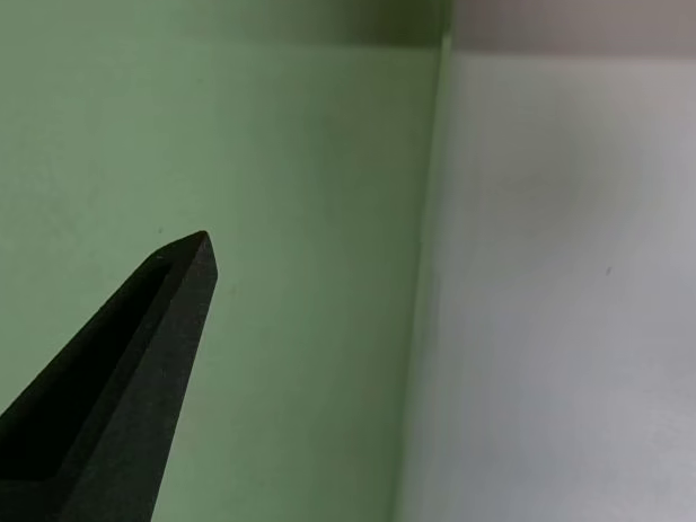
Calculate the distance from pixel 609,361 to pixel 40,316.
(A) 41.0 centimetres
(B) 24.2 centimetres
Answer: B
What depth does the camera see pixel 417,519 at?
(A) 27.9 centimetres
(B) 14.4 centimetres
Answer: A
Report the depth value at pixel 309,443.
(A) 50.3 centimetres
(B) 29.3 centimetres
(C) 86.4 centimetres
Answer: B
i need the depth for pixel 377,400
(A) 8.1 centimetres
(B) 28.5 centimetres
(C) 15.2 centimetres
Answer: B
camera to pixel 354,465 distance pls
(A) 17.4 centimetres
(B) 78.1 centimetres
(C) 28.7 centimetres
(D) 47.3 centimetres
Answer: C
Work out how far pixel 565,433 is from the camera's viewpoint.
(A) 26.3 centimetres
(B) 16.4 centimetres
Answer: A
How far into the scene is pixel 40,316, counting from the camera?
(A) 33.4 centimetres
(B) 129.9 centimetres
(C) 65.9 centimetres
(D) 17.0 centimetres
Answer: A
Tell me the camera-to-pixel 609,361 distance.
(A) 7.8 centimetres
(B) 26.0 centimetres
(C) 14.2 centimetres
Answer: B
